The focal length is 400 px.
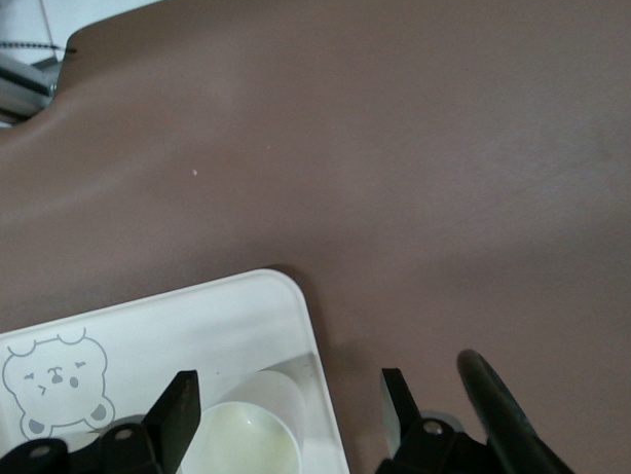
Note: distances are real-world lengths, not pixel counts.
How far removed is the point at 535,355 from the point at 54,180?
41.4 cm

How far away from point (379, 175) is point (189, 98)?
0.17m

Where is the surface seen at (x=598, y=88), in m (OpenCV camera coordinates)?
(0.206, -0.108, 0.287)

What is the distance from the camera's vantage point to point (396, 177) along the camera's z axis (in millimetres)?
307

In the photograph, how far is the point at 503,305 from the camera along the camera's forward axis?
30.1 centimetres

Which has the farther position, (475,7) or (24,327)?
(24,327)

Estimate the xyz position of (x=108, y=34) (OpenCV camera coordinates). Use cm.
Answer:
(-17.3, -16.9, 32.9)

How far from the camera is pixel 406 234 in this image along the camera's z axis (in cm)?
30.8

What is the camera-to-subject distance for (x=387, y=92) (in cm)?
30.5

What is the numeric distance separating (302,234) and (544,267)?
0.18 meters

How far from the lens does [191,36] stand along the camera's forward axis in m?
0.32

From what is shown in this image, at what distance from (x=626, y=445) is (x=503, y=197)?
0.20 m

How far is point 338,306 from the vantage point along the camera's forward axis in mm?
317

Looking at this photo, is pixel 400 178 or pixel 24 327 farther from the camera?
pixel 24 327

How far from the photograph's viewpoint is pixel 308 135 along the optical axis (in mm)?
314

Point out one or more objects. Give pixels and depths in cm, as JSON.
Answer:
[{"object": "tray", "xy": [137, 329], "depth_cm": 33.0}]

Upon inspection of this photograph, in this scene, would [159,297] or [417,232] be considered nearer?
[417,232]

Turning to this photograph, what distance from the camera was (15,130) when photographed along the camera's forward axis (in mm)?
332
